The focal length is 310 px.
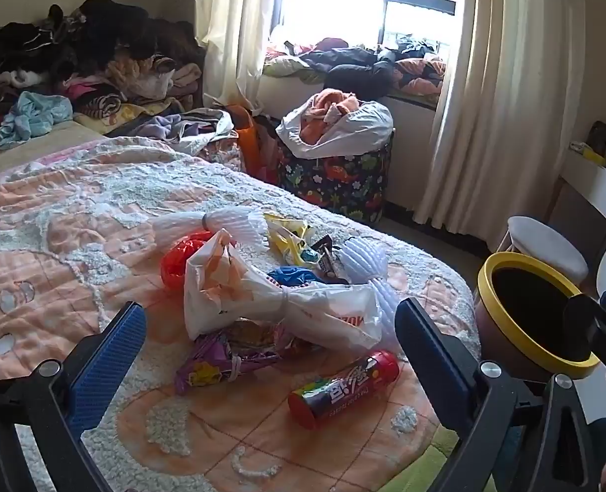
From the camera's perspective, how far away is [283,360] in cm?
24.9

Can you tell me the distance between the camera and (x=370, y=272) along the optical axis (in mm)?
319

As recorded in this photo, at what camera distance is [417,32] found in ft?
5.578

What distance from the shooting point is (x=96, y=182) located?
477 mm

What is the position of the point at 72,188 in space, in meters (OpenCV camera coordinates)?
(-0.424, -0.100, 0.441)

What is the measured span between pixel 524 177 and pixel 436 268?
110.4 cm

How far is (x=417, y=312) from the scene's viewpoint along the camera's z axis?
102 millimetres

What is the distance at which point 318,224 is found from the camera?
18.31 inches

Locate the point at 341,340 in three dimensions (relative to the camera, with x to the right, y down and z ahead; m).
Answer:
(0.032, 0.076, 0.239)

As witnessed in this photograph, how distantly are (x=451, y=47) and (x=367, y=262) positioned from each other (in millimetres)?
1274

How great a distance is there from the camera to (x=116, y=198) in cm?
44.0

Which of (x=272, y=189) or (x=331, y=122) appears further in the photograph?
(x=331, y=122)

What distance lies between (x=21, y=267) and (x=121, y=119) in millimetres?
1391

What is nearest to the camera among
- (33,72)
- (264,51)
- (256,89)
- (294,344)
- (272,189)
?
(294,344)

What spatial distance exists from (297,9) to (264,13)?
0.765 meters

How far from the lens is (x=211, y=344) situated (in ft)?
0.720

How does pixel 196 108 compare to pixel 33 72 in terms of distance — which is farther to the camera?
pixel 196 108
